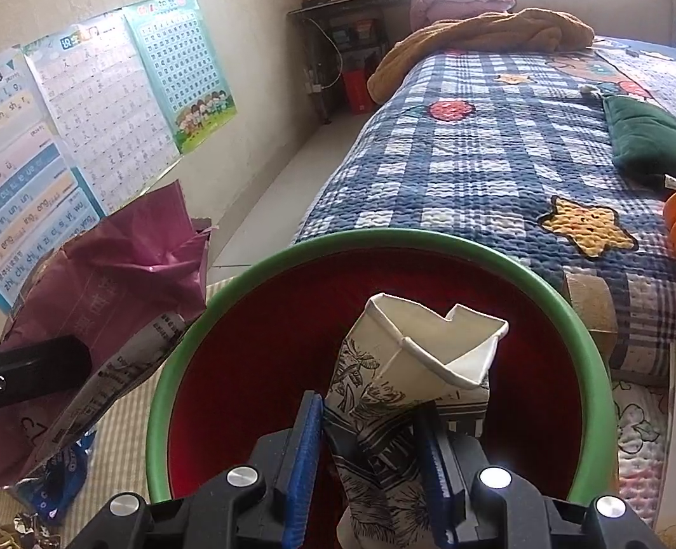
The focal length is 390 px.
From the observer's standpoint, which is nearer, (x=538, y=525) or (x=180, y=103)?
(x=538, y=525)

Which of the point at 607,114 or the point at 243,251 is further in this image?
the point at 243,251

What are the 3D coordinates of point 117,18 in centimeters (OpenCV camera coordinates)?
(-69.0, -80.4, 87.1)

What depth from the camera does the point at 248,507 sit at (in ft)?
0.226

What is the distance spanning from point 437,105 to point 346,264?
0.482 m

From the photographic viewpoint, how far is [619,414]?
0.769 ft

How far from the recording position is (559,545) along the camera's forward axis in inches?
2.17

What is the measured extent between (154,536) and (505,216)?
0.350 metres

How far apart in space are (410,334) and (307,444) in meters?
0.048

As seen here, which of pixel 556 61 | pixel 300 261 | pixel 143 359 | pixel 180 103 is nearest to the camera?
pixel 143 359

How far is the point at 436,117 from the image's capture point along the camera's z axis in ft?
1.891

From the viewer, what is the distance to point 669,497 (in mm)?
163

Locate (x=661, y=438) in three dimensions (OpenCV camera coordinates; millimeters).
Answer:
(248, 121, 204)

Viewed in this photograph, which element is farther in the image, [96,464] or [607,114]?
[607,114]

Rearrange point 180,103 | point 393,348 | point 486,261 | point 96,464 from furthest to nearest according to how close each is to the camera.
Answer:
point 180,103 > point 96,464 > point 486,261 > point 393,348

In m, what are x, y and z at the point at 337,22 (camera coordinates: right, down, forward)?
(-0.030, -1.564, 2.055)

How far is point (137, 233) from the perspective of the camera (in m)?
0.127

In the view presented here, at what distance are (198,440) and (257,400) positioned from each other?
6.2 centimetres

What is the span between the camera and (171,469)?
0.190 meters

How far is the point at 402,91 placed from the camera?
748 millimetres

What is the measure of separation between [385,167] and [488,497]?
1.441ft

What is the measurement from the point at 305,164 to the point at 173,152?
2.482 ft

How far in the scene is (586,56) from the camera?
2.859ft
